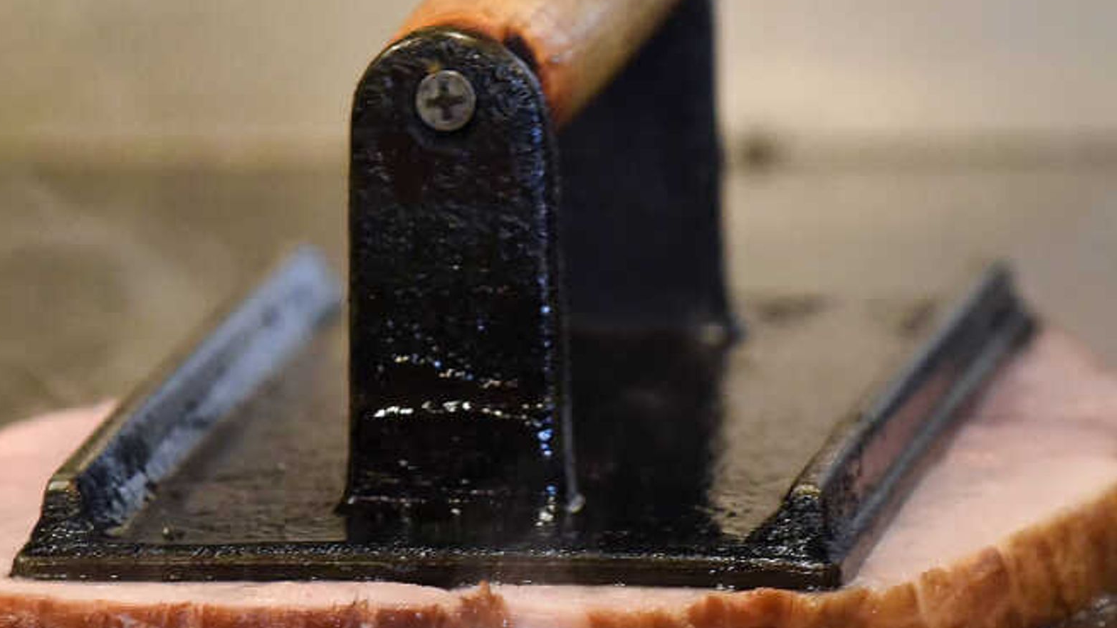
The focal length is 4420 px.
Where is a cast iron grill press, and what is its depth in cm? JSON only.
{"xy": [532, 321], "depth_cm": 60.5}
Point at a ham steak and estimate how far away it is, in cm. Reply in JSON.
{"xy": [912, 594], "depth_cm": 59.9}
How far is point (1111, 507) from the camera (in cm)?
64.2
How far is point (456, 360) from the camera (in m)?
0.608
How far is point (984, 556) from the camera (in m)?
0.611
